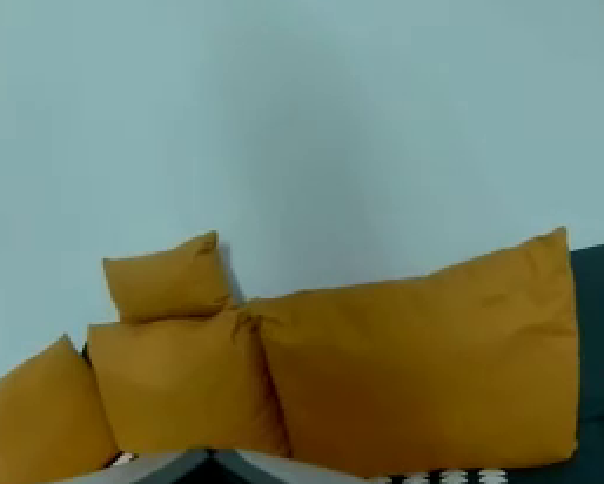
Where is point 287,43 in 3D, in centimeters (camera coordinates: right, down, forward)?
(-1.4, -35.8, 60.9)

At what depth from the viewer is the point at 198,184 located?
735 millimetres

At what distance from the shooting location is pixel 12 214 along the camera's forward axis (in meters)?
0.890

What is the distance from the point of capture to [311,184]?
2.241ft

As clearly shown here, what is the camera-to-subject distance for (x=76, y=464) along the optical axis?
671 millimetres

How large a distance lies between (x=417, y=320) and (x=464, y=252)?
21.0 cm

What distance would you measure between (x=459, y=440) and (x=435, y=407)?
74 mm

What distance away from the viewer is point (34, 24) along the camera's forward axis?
0.681 meters

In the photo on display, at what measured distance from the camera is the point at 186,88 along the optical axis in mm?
673

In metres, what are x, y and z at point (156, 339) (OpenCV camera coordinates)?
(-0.318, 0.215, 0.713)

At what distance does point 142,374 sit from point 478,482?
2.254 ft

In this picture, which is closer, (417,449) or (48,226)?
(417,449)

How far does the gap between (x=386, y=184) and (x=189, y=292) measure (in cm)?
44.8

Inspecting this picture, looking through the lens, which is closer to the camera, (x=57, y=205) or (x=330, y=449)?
(x=330, y=449)

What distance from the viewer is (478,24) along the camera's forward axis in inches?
20.94

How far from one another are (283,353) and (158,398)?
1.070ft

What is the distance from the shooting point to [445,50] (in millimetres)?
559

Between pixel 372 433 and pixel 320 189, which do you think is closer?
pixel 372 433

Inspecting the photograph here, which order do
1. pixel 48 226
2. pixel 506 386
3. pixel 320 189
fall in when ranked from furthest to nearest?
pixel 48 226
pixel 320 189
pixel 506 386

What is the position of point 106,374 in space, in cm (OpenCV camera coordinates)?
(-47.4, 32.8, 74.2)

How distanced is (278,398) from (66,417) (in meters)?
0.581

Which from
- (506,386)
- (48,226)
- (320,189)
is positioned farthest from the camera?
(48,226)

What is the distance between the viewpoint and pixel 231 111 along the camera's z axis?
0.671 metres
